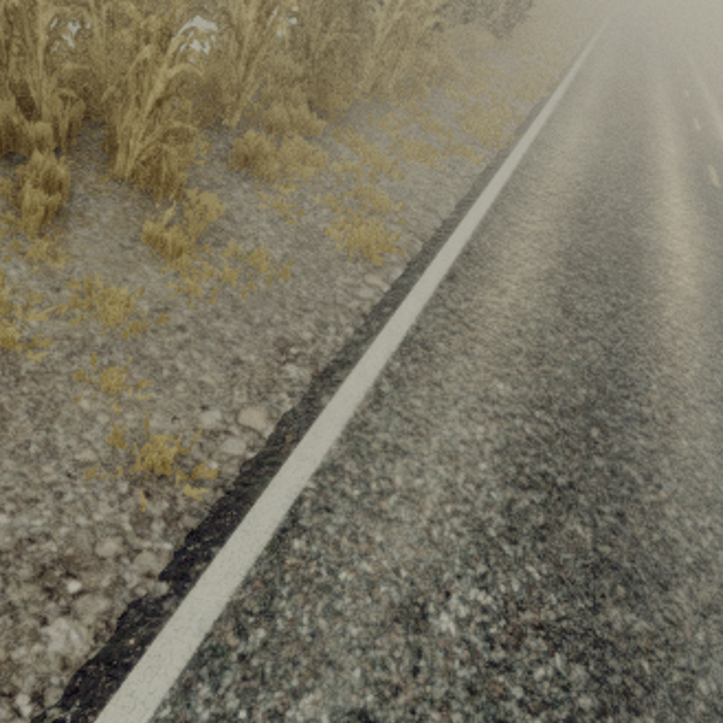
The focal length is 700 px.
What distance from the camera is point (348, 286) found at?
597 centimetres

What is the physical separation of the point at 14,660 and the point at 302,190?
17.3 feet

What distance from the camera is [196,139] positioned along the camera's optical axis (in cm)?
694

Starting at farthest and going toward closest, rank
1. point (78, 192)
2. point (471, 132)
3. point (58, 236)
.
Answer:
1. point (471, 132)
2. point (78, 192)
3. point (58, 236)

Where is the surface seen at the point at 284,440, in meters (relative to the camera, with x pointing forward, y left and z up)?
(4.19, 0.47, -0.46)

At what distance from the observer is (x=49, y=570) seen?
3.10m

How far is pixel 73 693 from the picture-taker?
273 cm

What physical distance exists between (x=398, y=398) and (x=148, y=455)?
6.05ft

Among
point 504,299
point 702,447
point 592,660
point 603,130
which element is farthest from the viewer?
point 603,130

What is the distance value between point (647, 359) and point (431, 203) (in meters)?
2.96

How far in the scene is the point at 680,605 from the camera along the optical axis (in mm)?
4342

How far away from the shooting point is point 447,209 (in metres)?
8.19

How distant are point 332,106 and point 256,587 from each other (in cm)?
692

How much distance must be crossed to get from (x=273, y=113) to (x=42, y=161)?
11.2 ft

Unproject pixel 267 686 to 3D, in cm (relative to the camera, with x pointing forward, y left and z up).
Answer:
(296, 40, -135)

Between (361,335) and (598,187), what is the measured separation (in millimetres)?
6950

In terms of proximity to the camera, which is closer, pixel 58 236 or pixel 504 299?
pixel 58 236

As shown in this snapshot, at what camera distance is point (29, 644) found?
281cm

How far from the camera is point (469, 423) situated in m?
4.92

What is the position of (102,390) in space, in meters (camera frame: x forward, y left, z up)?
(3.97, 1.50, -0.16)

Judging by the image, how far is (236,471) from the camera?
394 centimetres

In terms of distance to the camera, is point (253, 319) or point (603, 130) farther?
point (603, 130)

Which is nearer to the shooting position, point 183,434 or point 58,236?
point 183,434
